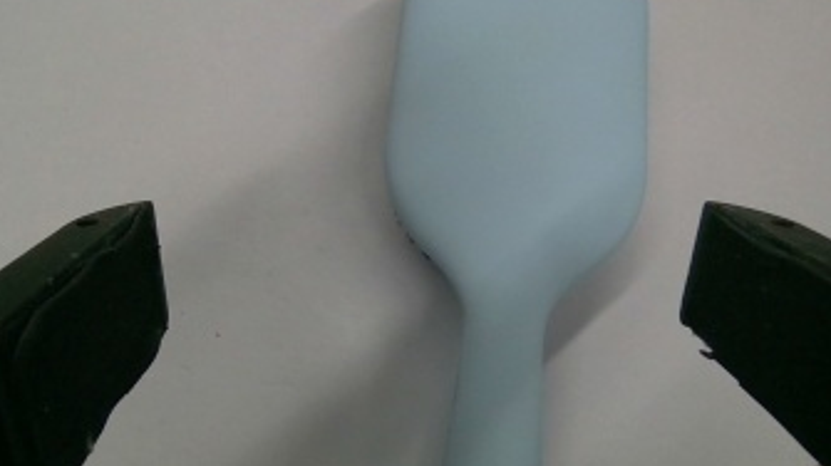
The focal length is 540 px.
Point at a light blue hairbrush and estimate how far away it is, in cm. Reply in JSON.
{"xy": [517, 157], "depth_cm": 14.2}
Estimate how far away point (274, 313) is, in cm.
16.2
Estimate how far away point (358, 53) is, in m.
0.193
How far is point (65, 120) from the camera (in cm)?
17.9
